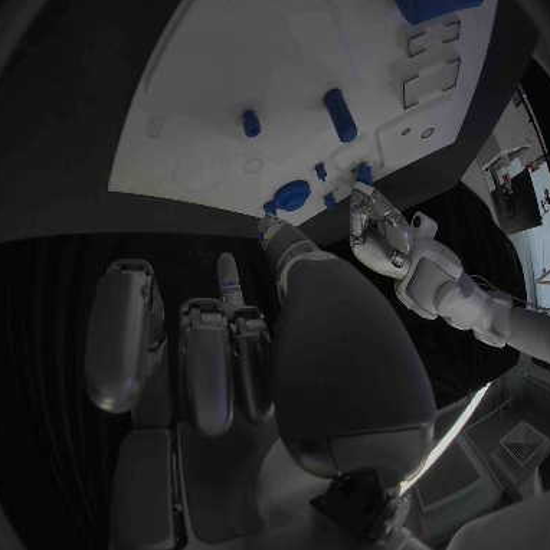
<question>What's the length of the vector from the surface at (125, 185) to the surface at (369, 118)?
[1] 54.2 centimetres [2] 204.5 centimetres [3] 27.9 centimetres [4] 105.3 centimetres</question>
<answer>3</answer>
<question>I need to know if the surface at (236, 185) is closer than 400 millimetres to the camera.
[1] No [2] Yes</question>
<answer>2</answer>
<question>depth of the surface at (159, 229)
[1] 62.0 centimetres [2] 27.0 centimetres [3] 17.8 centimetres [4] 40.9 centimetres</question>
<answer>2</answer>
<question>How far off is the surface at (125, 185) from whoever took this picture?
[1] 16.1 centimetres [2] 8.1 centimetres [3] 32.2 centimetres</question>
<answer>1</answer>
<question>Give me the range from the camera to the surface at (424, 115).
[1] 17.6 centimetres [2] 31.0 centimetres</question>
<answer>1</answer>
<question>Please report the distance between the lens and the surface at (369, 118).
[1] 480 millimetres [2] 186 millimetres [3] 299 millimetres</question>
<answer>2</answer>
